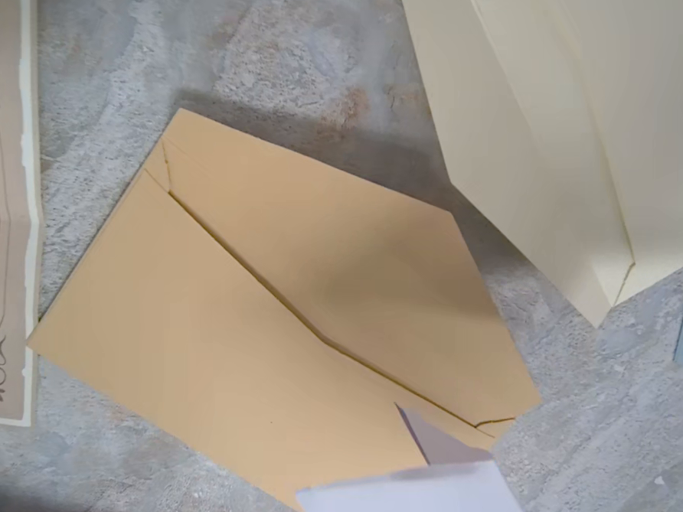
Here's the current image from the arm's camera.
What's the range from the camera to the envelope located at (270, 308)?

About 23.9 centimeters

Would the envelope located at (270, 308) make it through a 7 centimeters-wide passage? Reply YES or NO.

NO

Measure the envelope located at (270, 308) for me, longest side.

About 21.6 centimeters

